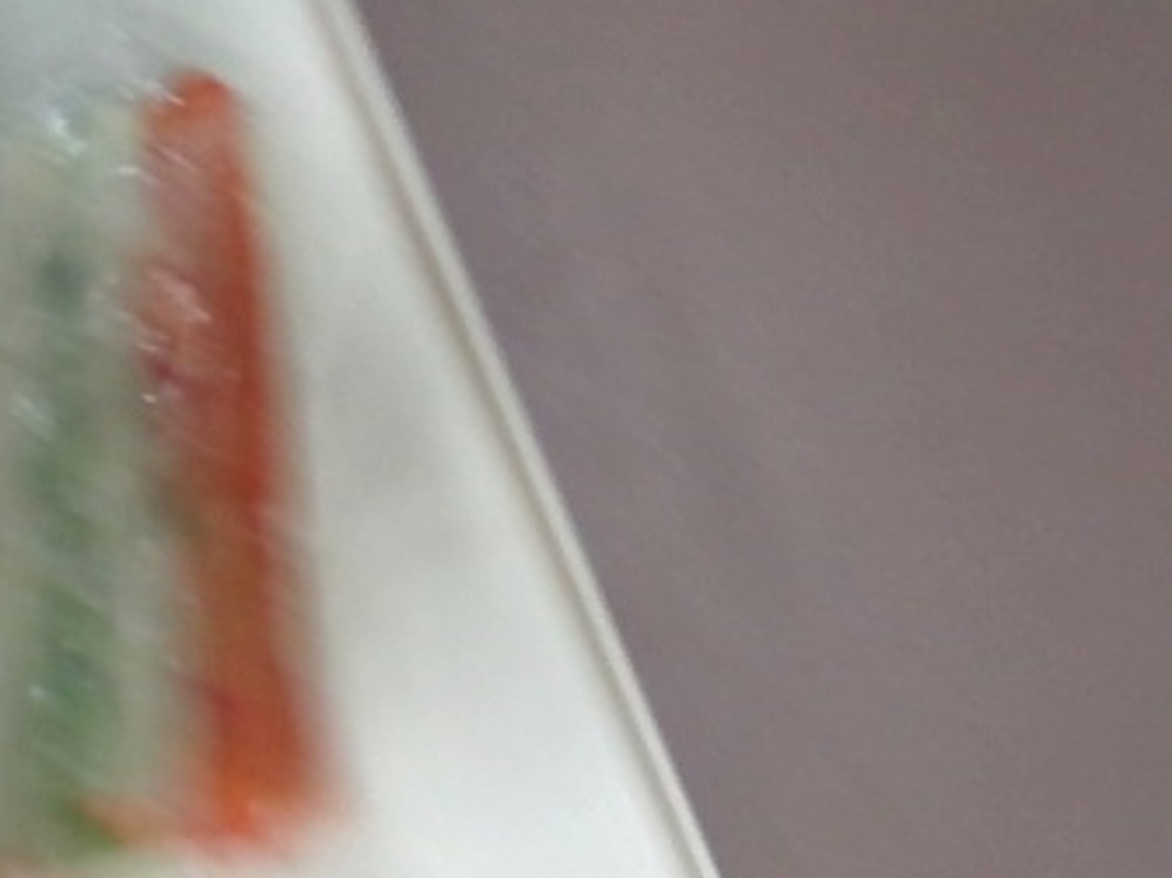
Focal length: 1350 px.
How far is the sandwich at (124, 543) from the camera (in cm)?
24.3
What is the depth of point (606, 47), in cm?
27.1
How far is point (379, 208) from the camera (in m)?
0.268
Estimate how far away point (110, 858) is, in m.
0.227
